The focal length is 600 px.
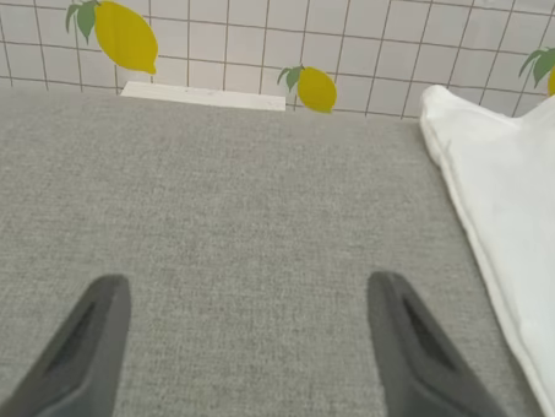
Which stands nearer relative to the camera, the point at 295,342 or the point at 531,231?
the point at 295,342

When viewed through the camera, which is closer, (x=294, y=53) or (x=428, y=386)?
(x=428, y=386)

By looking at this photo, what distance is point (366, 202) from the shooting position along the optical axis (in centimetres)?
24.6

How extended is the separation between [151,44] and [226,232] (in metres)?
0.637

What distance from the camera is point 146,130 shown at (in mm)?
286

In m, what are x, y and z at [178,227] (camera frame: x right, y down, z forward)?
(-0.037, 0.007, 0.222)

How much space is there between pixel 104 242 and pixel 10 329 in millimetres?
49

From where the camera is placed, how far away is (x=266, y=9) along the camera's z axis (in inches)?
30.45

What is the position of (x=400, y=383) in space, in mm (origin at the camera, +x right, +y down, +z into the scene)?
(19, 27, 94)

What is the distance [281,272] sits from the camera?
0.672 feet

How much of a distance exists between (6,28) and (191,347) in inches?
29.60

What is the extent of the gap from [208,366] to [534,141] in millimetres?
214

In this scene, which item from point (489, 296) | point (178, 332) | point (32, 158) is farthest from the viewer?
point (32, 158)

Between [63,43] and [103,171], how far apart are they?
0.621 meters

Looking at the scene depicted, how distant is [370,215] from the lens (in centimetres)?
23.9

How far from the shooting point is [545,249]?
225 mm

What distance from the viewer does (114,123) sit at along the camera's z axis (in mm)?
290

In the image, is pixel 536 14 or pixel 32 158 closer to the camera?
pixel 32 158

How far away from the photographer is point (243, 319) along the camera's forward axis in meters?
0.185

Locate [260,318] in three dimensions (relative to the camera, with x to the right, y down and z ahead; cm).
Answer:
(-0.6, 3.4, 18.5)

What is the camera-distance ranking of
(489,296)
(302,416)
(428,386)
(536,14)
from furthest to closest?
1. (536,14)
2. (489,296)
3. (302,416)
4. (428,386)

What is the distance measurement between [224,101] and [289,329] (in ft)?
2.160

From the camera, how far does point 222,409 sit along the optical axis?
0.514ft
